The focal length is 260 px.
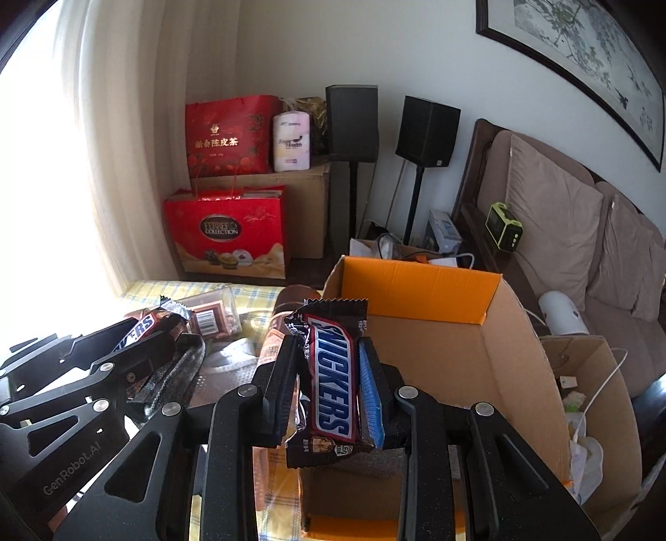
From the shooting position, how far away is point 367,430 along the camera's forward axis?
0.086 meters

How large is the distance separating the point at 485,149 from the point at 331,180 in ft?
2.032

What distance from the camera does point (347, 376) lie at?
10.0cm

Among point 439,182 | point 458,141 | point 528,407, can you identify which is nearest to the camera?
point 528,407

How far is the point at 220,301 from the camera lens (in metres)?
0.294

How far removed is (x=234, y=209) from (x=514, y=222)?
27.65 inches

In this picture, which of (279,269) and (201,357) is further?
(279,269)

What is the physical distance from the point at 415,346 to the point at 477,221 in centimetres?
61.5

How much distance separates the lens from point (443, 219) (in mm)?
908

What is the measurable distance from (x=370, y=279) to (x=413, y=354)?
0.377 ft

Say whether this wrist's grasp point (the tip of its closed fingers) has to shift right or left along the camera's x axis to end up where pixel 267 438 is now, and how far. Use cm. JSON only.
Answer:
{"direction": "left", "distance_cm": 1.9}

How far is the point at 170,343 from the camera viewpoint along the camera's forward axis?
119mm

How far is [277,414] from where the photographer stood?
0.237 ft

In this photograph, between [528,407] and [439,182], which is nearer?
[528,407]

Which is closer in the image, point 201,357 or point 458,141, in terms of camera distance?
point 201,357

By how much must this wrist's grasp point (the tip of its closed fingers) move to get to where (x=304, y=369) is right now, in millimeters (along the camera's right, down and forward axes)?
(-10, 3, -27)

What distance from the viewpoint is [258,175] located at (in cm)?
59.8

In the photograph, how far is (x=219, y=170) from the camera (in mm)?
581

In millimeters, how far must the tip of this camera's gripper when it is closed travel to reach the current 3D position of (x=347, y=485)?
177

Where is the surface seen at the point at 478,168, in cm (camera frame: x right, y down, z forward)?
(58.0, -41.2, 79.5)

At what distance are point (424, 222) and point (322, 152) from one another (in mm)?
540

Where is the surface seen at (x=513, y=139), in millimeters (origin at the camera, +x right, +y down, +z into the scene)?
(627, -460, 596)

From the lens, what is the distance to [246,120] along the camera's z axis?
509 mm

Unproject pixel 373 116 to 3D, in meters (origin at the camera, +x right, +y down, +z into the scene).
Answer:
(0.122, -0.421, 0.572)

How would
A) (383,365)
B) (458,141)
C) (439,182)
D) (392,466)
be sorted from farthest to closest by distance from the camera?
(439,182), (458,141), (392,466), (383,365)

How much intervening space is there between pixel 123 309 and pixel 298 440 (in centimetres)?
43.5

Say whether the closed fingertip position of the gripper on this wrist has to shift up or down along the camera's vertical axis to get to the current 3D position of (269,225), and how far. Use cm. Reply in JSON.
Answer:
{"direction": "up", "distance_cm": 15.6}
